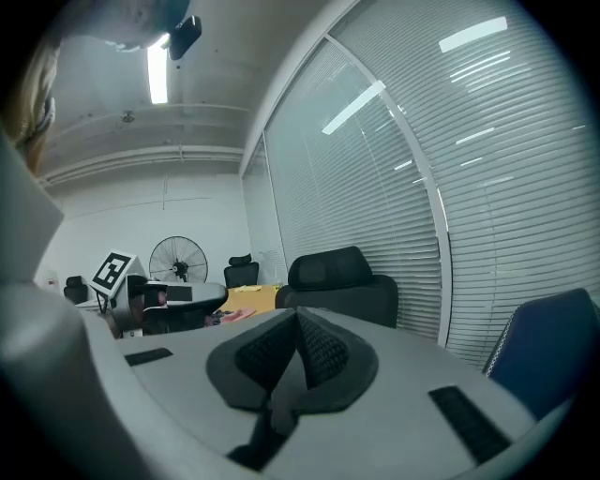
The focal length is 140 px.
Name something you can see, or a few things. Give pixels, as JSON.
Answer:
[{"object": "ceiling lamp", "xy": [158, 72]}]

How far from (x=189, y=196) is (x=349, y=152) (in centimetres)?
253.2

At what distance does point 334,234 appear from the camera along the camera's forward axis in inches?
30.66

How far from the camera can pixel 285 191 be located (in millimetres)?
1140

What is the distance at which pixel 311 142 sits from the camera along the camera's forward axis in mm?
819

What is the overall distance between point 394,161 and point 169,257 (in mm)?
2267

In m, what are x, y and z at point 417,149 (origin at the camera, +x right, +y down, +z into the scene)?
(0.410, -0.302, 0.363)

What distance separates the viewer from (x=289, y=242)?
1.188 m

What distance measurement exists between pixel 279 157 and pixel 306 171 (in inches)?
16.70

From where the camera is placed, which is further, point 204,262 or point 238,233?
point 238,233

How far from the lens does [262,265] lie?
1.814 meters

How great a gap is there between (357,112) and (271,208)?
1.086m

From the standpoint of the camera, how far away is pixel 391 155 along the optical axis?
0.461 m

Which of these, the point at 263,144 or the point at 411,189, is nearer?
the point at 411,189

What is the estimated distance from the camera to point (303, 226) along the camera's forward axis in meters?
1.001

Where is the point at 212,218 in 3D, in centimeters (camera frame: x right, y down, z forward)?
(-144.5, -28.3, 211.1)

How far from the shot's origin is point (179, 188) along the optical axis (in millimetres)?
1928

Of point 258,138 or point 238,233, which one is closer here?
point 258,138
